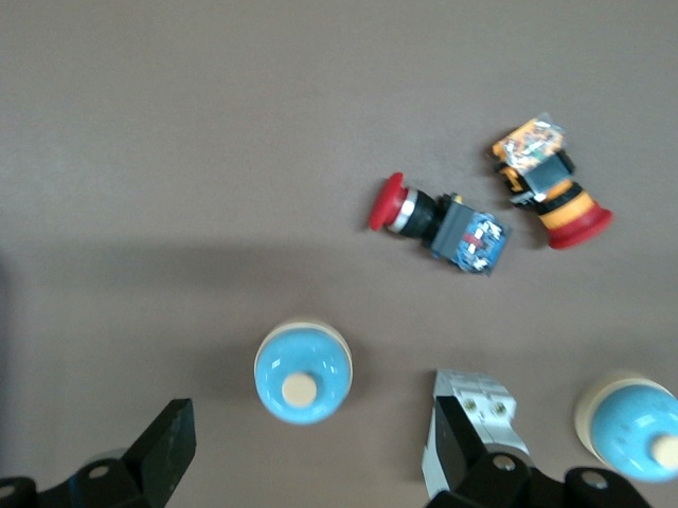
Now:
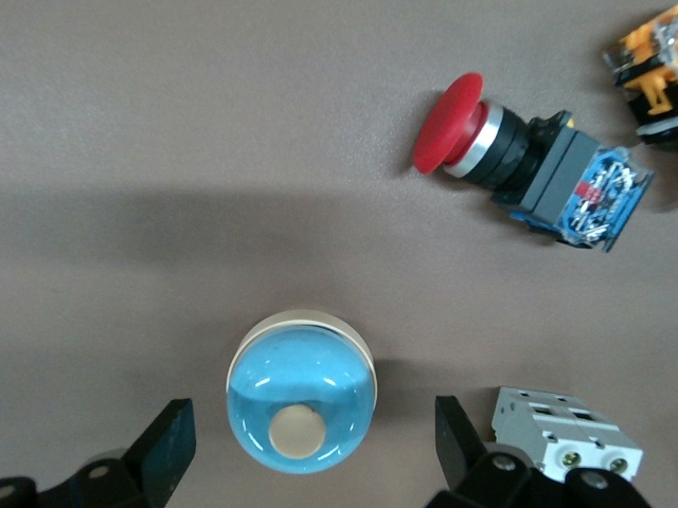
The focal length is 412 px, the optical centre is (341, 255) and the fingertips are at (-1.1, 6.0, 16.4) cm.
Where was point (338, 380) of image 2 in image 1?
[325, 359]
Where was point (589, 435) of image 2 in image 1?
[483, 392]
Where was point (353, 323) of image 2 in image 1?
[336, 326]
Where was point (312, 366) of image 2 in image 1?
[309, 351]
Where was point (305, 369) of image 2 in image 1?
[305, 353]
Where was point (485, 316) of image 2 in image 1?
[423, 320]
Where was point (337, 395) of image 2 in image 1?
[325, 368]
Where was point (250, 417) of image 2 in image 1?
[270, 383]
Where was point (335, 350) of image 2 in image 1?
[324, 342]
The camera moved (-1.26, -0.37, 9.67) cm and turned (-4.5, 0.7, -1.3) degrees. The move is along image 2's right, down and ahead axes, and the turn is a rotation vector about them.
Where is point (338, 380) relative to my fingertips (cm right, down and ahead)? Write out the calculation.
Same point in image 1: (325, 359)
Lens distortion: small
Corrected for the turn = (325, 359) rotated by (4.5, -0.7, 1.3) degrees = (318, 325)
Disparity in y = 325 − 380 = -55 px
Pixels from centre = 325 − 255 = 70 px
Depth = (focal length × move down − pixels from centre × move ahead) / disparity = (412 × (-0.37) − 70 × 9.67) / (-55) = (-152.44 − 676.9) / (-55) = -829.34 / (-55) = 15.1 cm
Right of the camera = (x − centre x) × depth / focal length = (338 − 341) × 15.1 / 412 = -0.1 cm
Down from the camera = (y − centre y) × depth / focal length = (380 − 255) × 15.1 / 412 = 4.6 cm
From the fingertips = (right, down, depth) − fingertips = (-0.1, 4.6, 15.1) − (-1.1, 6.0, 16.4) = (1.0, -1.4, -1.3) cm
Would closing now pinch that exact spot? maybe
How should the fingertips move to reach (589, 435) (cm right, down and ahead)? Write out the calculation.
Same point in image 1: (483, 392)
Lens distortion: small
Corrected for the turn = (483, 392) rotated by (4.5, -0.7, 1.3) degrees = (472, 359)
Disparity in x = 472 − 589 = -117 px
Pixels from centre = 472 − 341 = 131 px
Depth = (focal length × move right − pixels from centre × move ahead) / disparity = (412 × (-1.26) − 131 × 9.67) / (-117) = (-519.12 − 1266.77) / (-117) = -1785.89 / (-117) = 15.3 cm
Right of the camera ≈ 9.4 cm
Down from the camera ≈ 6.8 cm
From the fingertips = (right, down, depth) − fingertips = (9.4, 6.8, 15.3) − (-1.1, 6.0, 16.4) = (10.5, 0.8, -1.1) cm
Would closing now pinch that exact spot? no
